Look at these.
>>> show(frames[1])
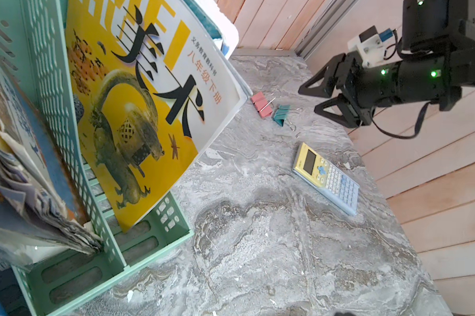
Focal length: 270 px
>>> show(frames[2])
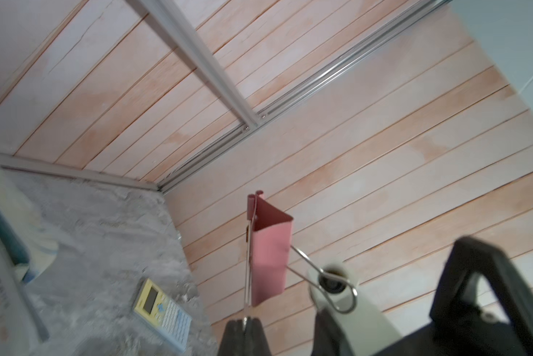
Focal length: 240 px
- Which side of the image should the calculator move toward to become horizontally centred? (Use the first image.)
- Left.
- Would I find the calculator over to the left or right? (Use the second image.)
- Left.
